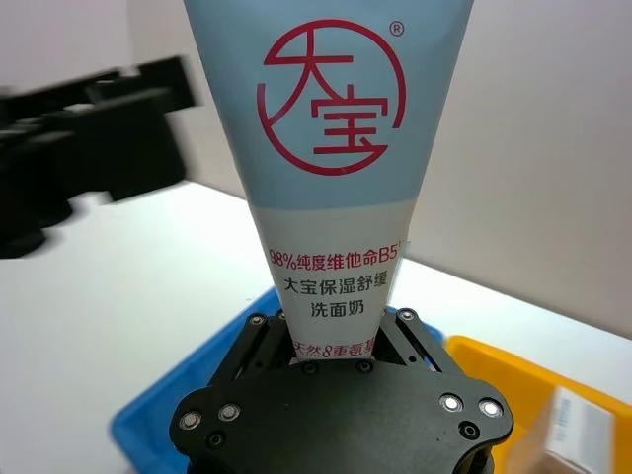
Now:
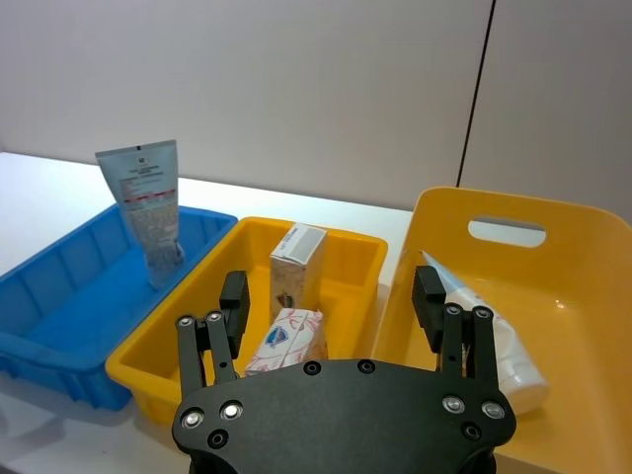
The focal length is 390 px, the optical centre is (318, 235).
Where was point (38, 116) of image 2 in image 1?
[196, 142]
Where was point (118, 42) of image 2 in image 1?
hidden
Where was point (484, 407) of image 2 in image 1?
on the gripper
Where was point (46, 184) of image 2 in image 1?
[194, 216]
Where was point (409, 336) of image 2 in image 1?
out of view
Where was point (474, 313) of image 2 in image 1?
on the gripper
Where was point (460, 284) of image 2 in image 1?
out of view
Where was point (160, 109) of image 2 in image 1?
hidden
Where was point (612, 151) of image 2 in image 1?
out of view
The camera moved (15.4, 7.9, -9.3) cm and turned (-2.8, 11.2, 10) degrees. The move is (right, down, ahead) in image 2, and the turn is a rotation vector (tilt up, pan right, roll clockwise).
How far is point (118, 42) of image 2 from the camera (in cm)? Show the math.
In image 1: hidden, so can't triangulate
Depth by eye: about 60.1 cm
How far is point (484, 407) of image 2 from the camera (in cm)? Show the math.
In image 1: it moves with the camera, so can't triangulate
Depth by eye: about 10.9 cm
